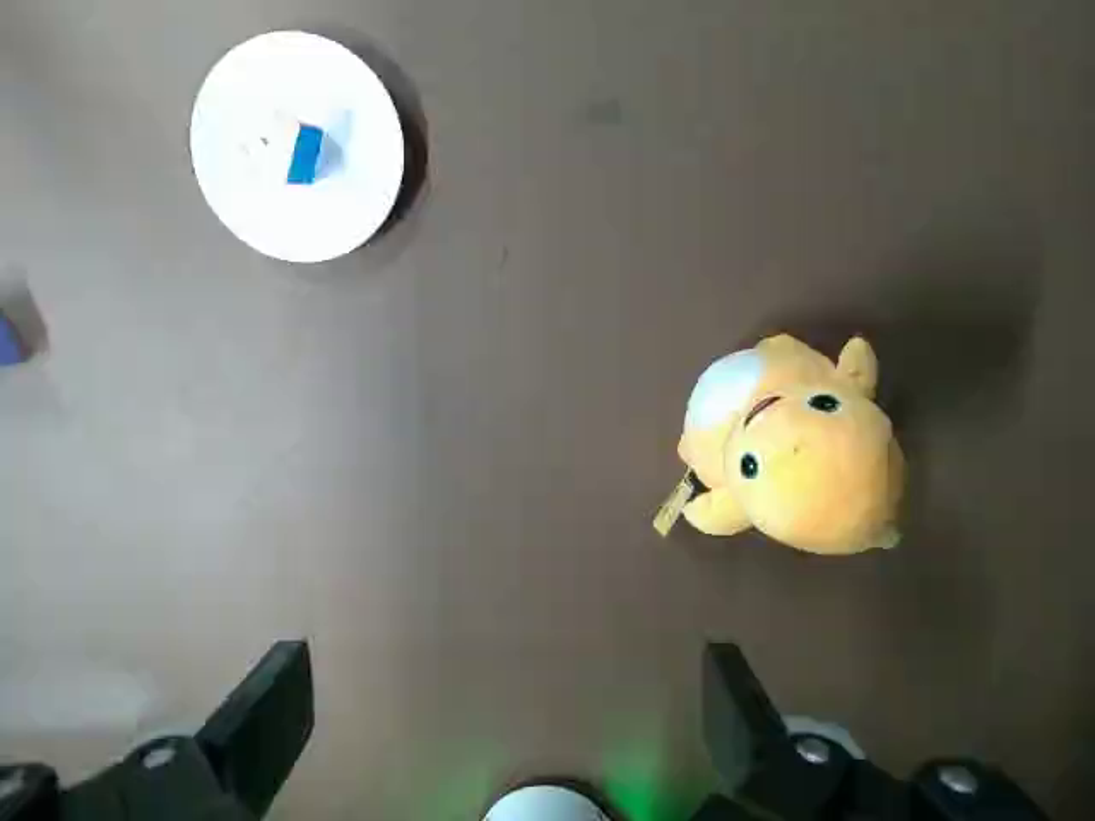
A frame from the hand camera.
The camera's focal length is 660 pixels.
How wide should I open the fingers to get around the white plate (m)?
=> 0.190 m
Estimate the camera's range to the yellow plush duck. [m]
=> 0.403 m
What's the z-distance of the white plate from the camera (m)?
=> 0.579 m
